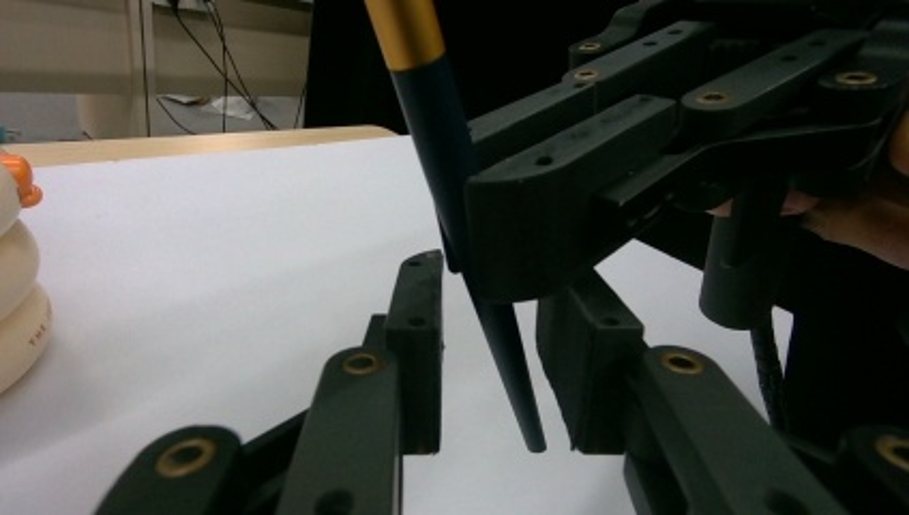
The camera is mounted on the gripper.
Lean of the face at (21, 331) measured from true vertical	14 degrees
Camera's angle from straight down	61 degrees
